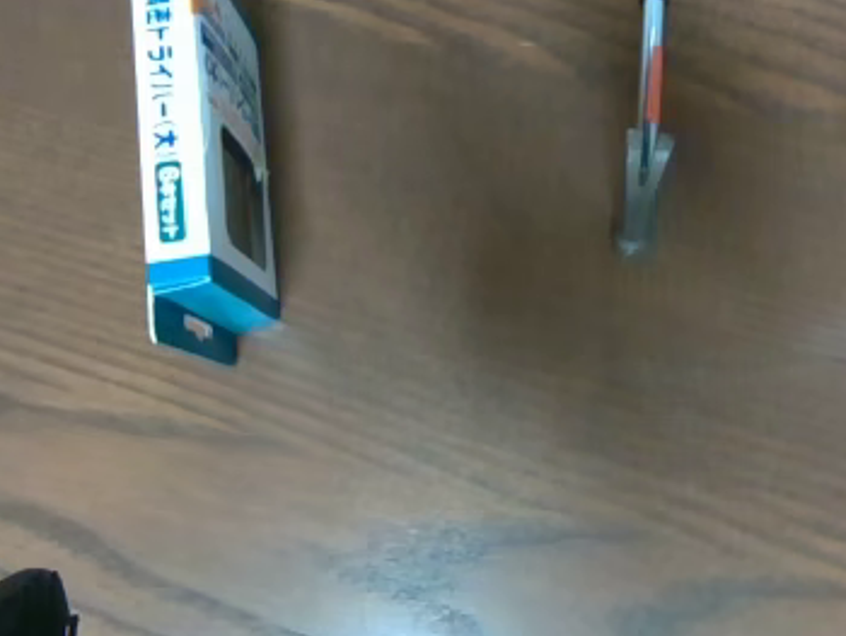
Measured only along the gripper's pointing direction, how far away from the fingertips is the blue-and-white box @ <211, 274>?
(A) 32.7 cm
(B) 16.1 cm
B
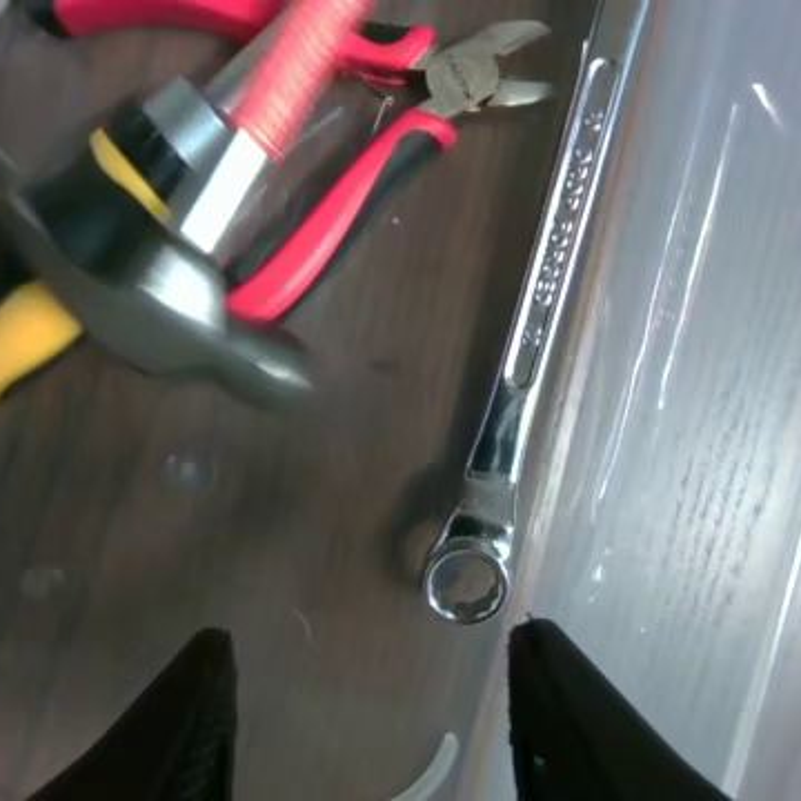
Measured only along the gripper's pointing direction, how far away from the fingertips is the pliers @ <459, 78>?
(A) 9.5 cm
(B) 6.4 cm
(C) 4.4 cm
A
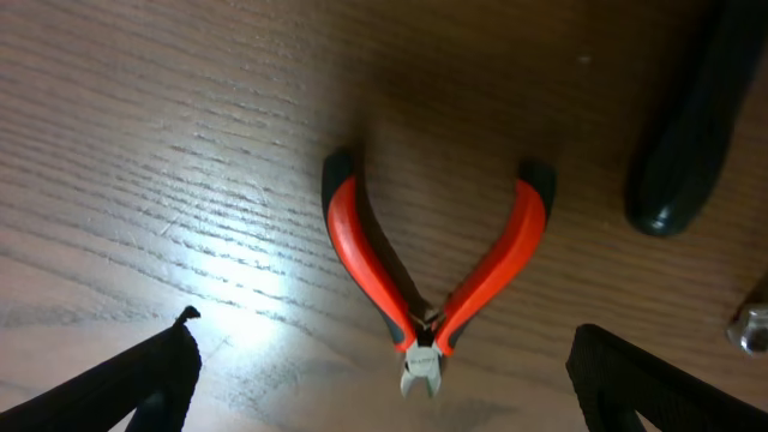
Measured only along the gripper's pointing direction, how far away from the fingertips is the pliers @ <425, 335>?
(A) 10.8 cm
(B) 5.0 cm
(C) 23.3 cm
B
